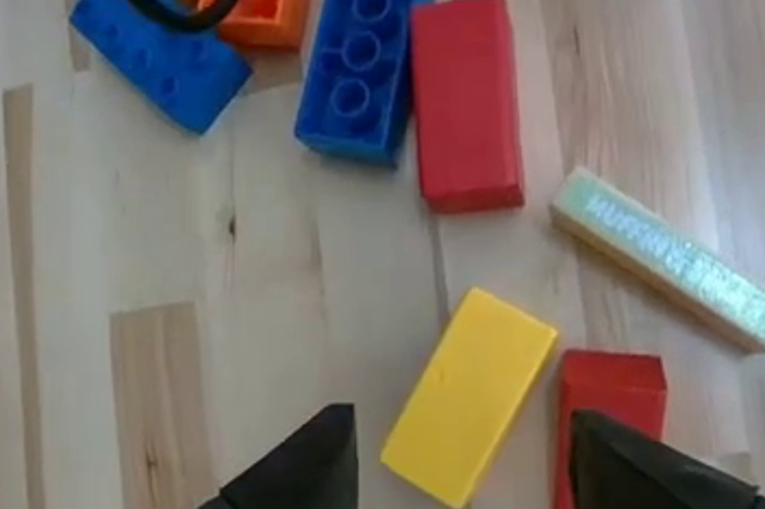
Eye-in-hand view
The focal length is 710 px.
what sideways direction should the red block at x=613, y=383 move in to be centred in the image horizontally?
left

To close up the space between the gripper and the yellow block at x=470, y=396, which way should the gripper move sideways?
right

